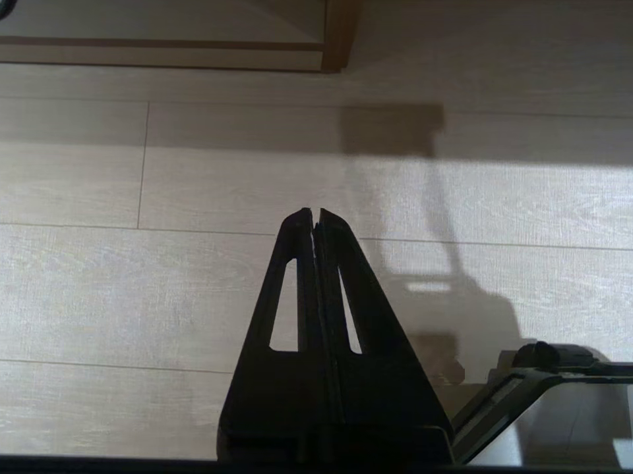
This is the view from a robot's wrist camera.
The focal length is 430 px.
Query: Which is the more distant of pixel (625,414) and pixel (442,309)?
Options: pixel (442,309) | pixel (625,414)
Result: pixel (442,309)
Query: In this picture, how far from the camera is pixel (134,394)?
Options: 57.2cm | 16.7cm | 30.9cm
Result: 57.2cm
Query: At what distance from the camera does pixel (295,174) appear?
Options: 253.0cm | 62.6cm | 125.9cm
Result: 62.6cm
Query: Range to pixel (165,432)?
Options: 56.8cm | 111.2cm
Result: 56.8cm
